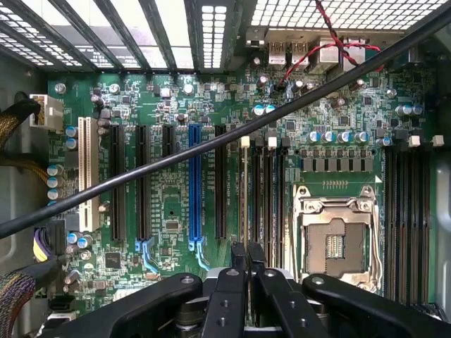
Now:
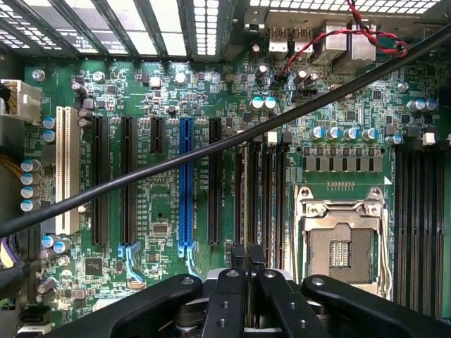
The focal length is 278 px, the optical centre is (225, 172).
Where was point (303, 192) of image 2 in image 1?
[301, 191]
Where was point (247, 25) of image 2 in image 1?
[249, 41]
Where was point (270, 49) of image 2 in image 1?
[270, 62]
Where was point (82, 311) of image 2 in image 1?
[103, 300]
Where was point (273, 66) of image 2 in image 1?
[273, 76]
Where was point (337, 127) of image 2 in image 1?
[332, 131]
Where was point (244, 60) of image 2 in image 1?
[246, 72]
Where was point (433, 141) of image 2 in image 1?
[418, 143]
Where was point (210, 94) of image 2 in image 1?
[215, 103]
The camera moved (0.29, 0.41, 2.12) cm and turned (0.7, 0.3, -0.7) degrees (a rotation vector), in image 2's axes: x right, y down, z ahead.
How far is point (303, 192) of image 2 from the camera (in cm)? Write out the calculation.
Same point in image 1: (301, 191)
Lens distortion: small
With the camera's turn undone = (301, 191) rotated by (-0.7, -0.3, 0.7) degrees = (299, 195)
Parallax in x = 299 − 303 = -4 px, too small to triangulate
Depth by eye ≈ 20.8 cm
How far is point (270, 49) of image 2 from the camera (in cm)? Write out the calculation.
Same point in image 1: (270, 62)
Lens distortion: small
With the camera's turn undone = (270, 62) rotated by (-0.7, -0.3, 0.7) degrees = (270, 67)
Parallax in y = 67 − 49 = 18 px
Pixels from centre = 67 − 172 = -105 px
Depth = (focal length × move down − pixels from centre × move ahead) / parallax = (278 × 0.41 − (-105) × 2.12) / 18 = (113.98 − (-222.6)) / 18 = 336.58 / 18 = 18.7 cm
